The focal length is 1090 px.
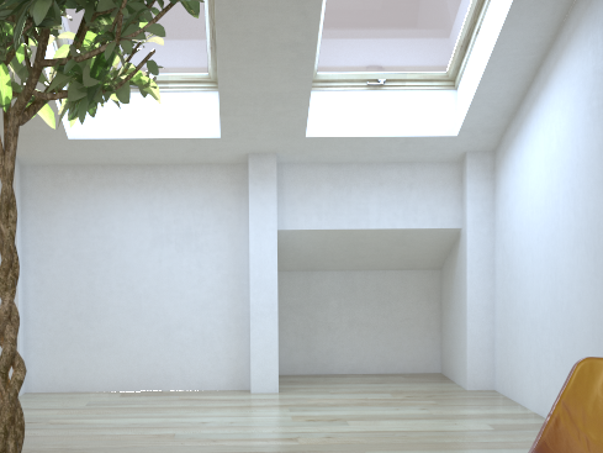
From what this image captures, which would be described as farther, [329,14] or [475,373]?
[475,373]

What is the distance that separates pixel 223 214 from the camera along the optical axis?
7.99 m

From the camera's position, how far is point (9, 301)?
1848 millimetres

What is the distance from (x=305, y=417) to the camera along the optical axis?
6.74m

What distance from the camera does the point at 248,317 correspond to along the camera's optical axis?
7985 mm

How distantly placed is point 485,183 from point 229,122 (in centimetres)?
191

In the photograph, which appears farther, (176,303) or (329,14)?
(176,303)

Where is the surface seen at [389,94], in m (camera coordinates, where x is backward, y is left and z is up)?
(-7.67, -0.60, 0.91)

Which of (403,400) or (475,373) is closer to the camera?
(403,400)

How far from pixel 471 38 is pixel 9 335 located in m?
5.70

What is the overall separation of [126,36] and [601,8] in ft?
14.7

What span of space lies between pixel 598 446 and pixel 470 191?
4535 mm

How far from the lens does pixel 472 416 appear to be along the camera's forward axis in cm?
676

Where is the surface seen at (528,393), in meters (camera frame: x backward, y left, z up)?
(-7.06, -1.46, -1.08)

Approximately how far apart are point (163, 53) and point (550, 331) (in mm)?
3067

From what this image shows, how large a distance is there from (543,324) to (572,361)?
587 mm

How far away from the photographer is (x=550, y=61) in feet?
21.8

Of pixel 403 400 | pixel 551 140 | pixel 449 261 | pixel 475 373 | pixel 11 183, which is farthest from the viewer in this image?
pixel 449 261

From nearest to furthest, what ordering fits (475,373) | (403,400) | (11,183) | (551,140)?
(11,183) < (551,140) < (403,400) < (475,373)

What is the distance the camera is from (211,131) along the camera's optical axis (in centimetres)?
759

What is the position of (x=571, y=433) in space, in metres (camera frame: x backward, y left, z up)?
(-3.50, -0.86, -0.66)

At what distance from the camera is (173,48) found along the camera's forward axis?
723 centimetres

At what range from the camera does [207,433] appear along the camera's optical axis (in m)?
6.19
